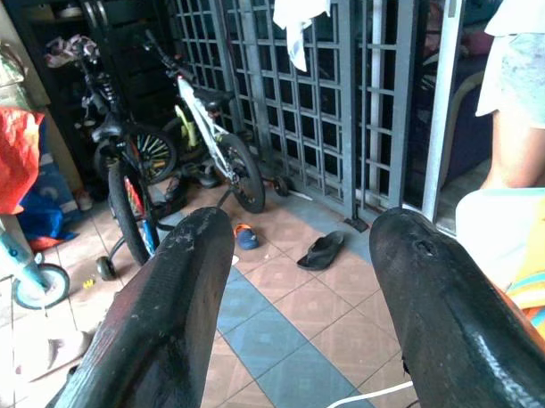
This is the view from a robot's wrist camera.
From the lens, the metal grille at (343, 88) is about 110.0 centimeters away.
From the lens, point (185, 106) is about 159.9 centimeters away.
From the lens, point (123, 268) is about 128.3 centimeters away.
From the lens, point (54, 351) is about 102.0 centimeters away.
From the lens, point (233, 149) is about 136.3 centimeters away.
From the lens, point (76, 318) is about 112.1 centimeters away.
